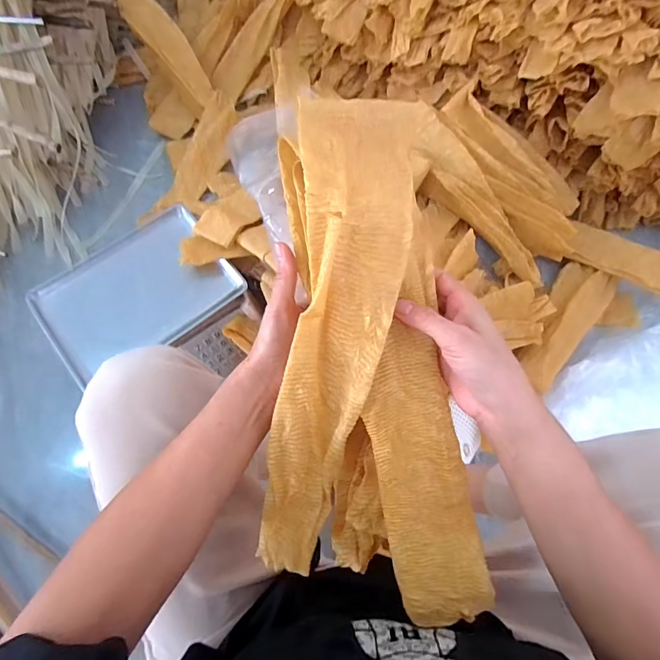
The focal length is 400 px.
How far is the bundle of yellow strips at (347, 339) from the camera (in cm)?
30.3
